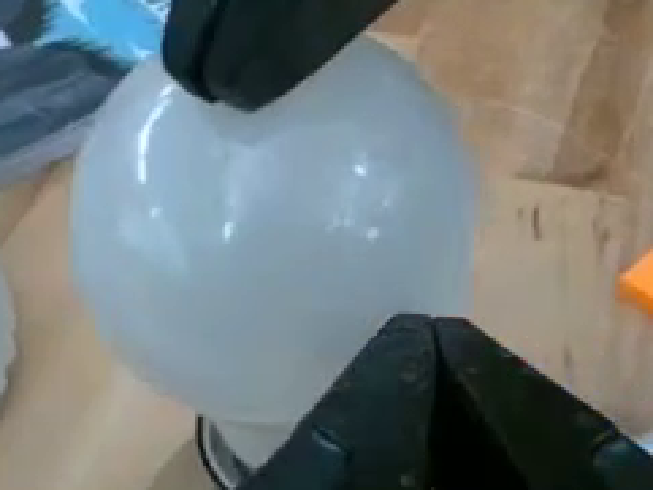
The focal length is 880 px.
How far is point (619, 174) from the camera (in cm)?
30.9
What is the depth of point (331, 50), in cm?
10.0
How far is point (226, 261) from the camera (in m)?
0.11
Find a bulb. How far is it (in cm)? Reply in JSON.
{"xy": [272, 223], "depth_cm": 11.2}
